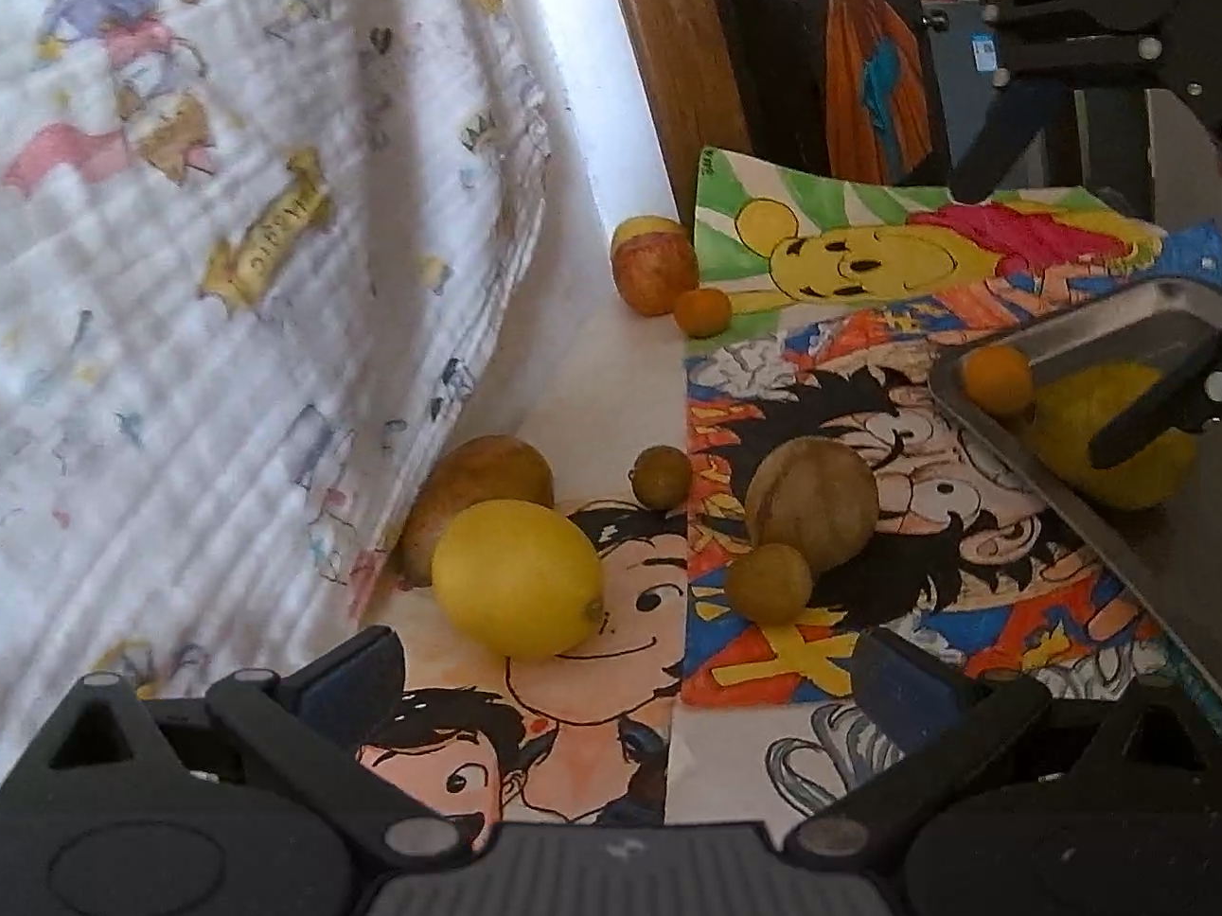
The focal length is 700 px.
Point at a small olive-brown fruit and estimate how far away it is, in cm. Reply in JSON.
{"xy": [770, 583], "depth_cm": 22.1}
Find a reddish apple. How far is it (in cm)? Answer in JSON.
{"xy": [653, 271], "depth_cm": 47.8}
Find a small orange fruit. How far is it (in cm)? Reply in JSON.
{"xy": [703, 310], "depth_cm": 44.2}
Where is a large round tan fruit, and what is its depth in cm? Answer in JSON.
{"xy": [812, 502], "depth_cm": 23.1}
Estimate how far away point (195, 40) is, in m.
0.148
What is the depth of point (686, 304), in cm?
44.5
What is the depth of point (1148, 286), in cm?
31.3
